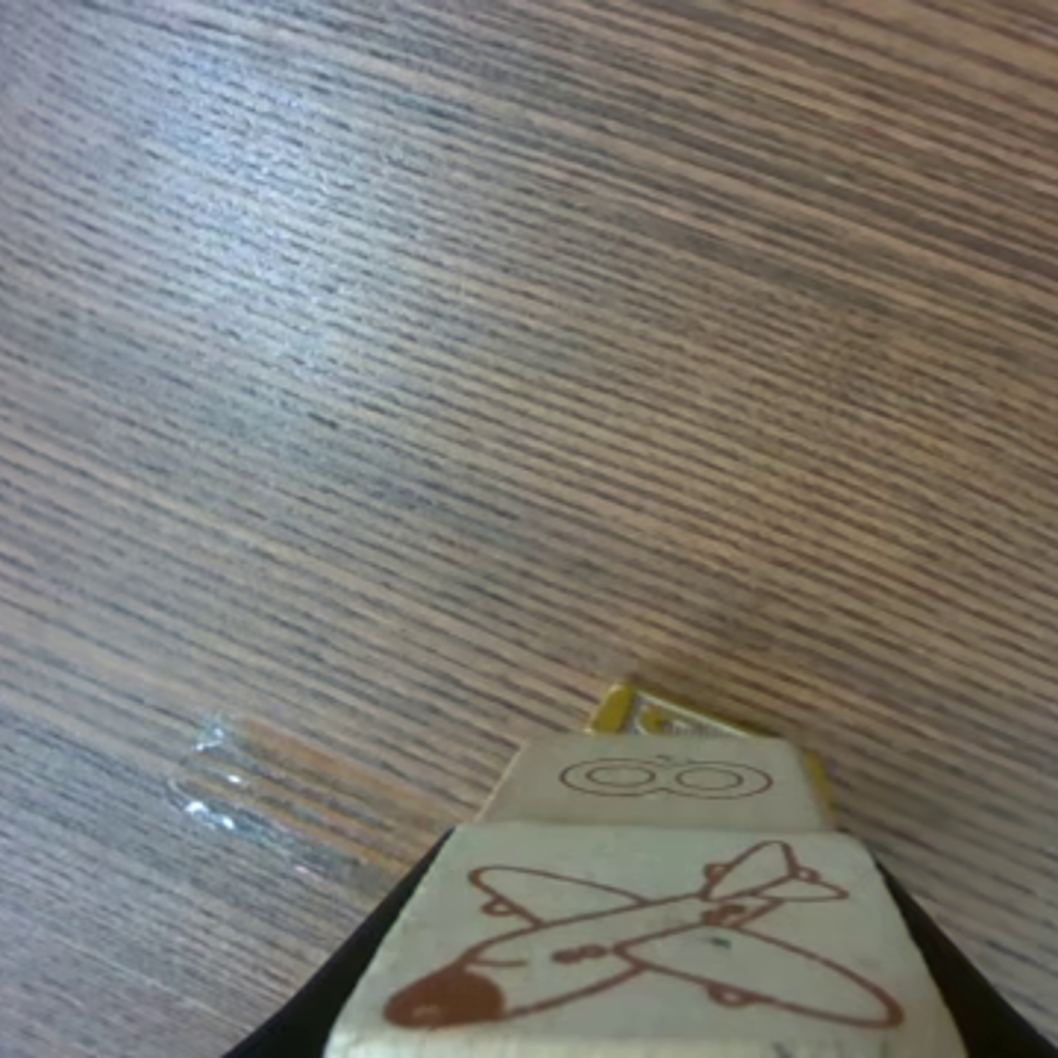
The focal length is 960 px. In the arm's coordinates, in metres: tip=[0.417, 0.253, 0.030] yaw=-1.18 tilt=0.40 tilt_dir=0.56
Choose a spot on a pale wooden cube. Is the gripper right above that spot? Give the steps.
Pale wooden cube: pixel (586, 938)
Where the gripper would land: (673, 764)
Gap right in the picture ≈ -0.002 m
Gap up in the picture ≈ 0.009 m, after correcting for the viewing angle (in raw pixels, the point is below the landing spot)
Picture right, in the arm's axes = (cos(yaw), sin(yaw)) = (cos(-1.18), sin(-1.18)) = (0.381, -0.925)
Picture up, in the arm's axes = (-sin(yaw), cos(yaw)) = (0.925, 0.381)
Move = gap right * picture right + gap up * picture up = -0.002 * (0.381, -0.925) + 0.009 * (0.925, 0.381) = (0.008, 0.005) m
Target = tip + move = (0.417, 0.253) + (0.008, 0.005) = (0.425, 0.258) m
Distance to move = sqrt(0.008^2 + 0.005^2) = 0.009 m
Lined up (within 0.02 m)? 0.009 < 0.02, so yes
